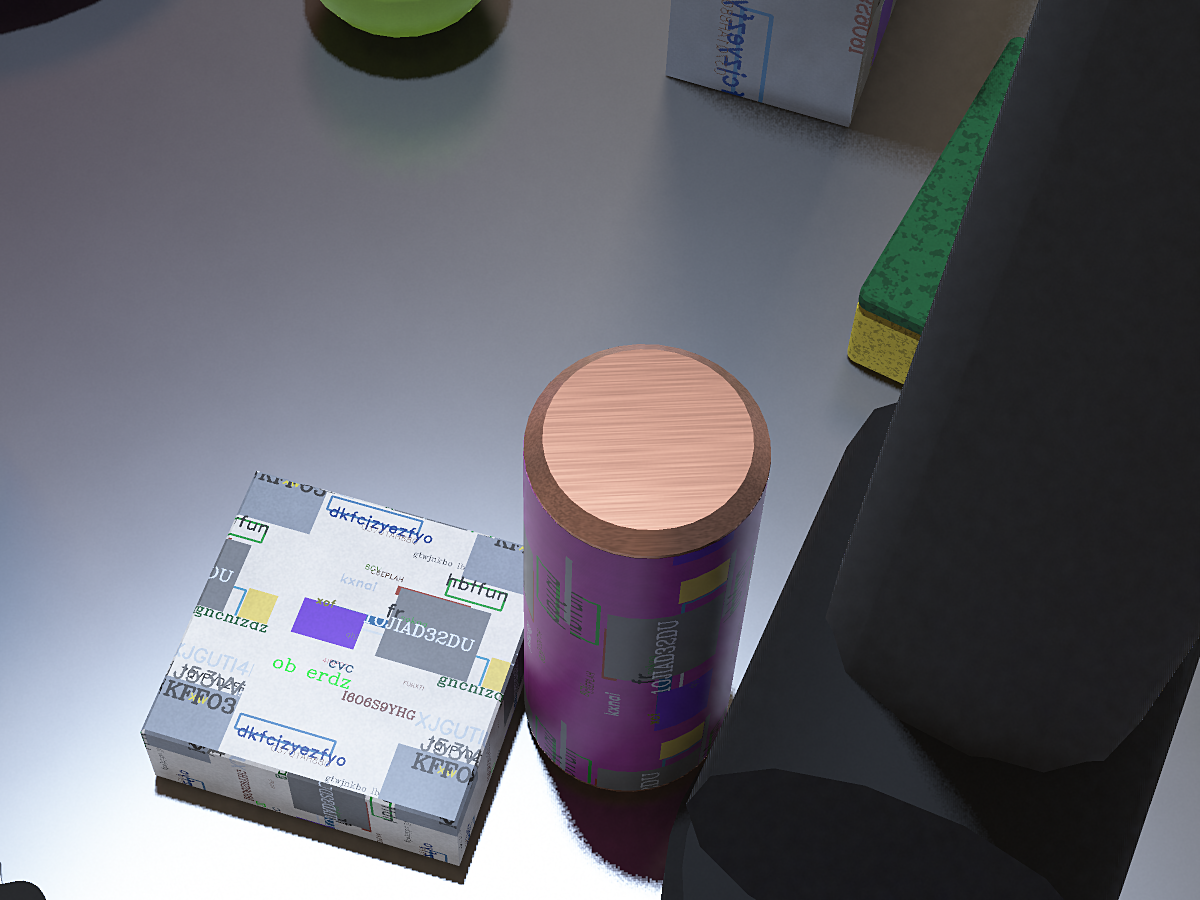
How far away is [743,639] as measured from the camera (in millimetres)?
612

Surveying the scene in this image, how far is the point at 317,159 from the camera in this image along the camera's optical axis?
2.270 ft

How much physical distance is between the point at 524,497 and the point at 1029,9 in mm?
314

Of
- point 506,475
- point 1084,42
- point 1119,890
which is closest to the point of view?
point 1084,42

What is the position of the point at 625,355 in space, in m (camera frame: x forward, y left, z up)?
(0.498, -0.006, 0.020)

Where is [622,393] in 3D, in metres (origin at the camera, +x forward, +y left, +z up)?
(0.493, -0.005, 0.012)

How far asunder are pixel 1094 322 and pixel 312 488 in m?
0.34

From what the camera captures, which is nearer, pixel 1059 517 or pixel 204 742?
pixel 1059 517

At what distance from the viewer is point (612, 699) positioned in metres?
0.54

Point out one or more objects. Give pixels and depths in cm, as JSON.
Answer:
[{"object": "box", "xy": [347, 668], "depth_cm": 57.4}]

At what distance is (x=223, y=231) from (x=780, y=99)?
17.4 cm

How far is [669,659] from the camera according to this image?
521 mm

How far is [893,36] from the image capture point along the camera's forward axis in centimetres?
72.3

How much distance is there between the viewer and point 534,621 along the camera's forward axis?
535 millimetres

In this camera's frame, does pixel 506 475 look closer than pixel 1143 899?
No

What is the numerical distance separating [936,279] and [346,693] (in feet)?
0.66

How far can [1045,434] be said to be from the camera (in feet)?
1.04

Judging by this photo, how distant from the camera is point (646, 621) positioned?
1.648 ft
